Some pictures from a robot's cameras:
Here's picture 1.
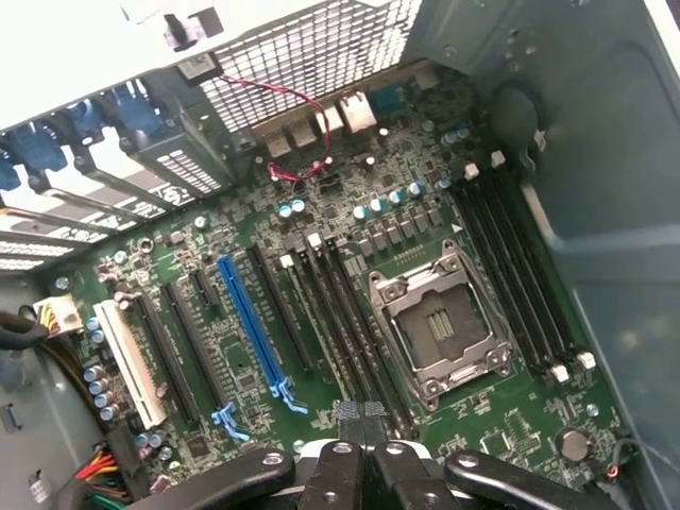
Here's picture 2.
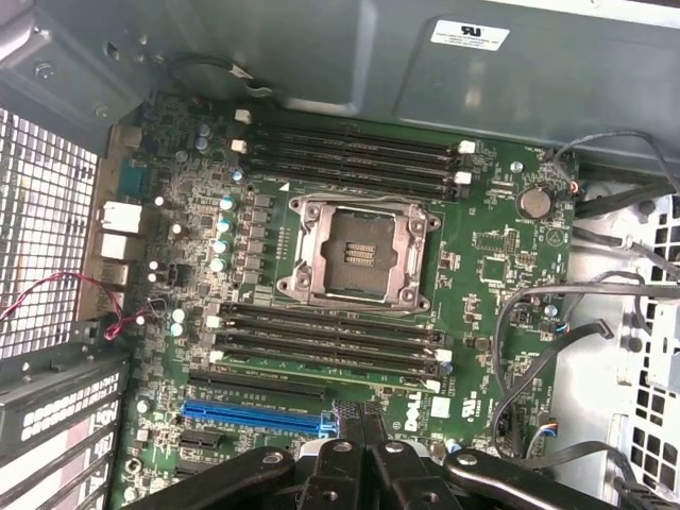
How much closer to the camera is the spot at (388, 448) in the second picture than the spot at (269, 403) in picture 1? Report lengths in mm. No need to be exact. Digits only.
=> 180
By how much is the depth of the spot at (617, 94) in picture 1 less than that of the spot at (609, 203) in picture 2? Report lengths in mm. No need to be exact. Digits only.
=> 109
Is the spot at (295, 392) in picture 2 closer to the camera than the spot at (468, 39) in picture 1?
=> no
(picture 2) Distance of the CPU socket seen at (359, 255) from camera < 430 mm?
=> yes
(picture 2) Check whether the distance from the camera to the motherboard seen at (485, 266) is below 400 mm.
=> yes
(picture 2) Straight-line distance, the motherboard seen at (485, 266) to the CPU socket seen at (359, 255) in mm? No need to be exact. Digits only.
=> 86
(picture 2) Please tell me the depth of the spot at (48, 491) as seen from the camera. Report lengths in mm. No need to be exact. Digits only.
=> 214
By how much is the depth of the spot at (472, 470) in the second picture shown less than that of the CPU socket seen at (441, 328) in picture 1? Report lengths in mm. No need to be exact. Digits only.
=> 192
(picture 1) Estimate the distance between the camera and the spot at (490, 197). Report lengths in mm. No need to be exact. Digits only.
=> 291
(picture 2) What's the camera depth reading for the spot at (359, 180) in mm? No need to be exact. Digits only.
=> 285
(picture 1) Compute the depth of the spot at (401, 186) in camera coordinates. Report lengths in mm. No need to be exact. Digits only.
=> 292
